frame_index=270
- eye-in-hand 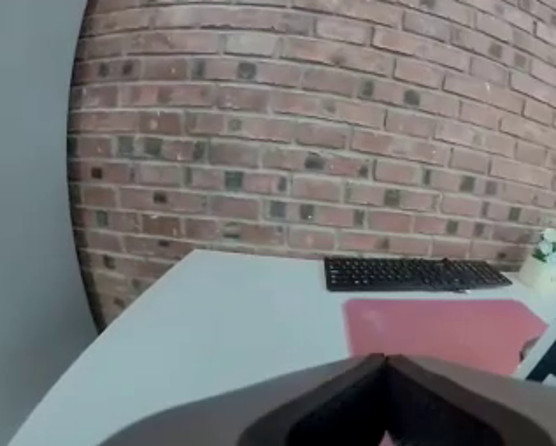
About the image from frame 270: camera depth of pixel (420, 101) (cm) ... 49.7
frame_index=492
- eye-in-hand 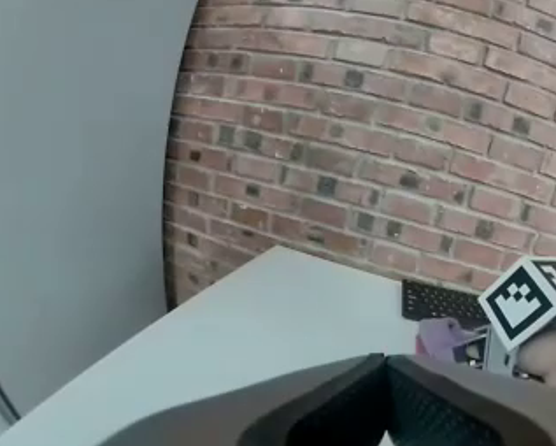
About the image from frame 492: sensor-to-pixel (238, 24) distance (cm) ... 58.5
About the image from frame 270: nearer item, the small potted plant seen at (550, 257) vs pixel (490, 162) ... small potted plant seen at (550, 257)
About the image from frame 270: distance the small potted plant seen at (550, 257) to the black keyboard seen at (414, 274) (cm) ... 33.4
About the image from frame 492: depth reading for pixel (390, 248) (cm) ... 53.7
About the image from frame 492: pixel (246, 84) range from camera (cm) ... 60.8
